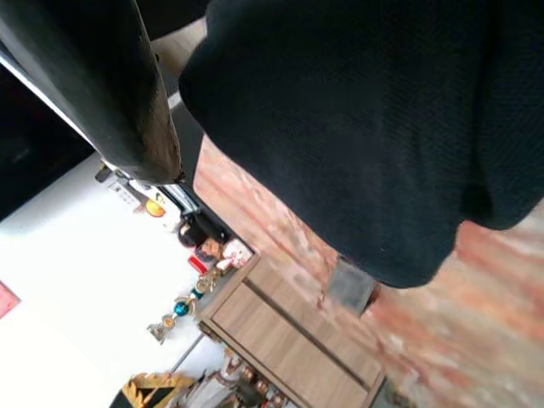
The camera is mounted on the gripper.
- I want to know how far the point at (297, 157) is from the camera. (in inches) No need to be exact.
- 3 in from the camera.
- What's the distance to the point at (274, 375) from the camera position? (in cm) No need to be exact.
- 109 cm, roughly.
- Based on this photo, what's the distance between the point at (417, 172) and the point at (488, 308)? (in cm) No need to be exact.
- 29 cm
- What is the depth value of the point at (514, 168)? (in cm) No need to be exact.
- I'd estimate 7 cm.
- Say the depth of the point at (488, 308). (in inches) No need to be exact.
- Somewhere near 12 in.
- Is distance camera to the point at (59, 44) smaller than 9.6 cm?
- Yep.
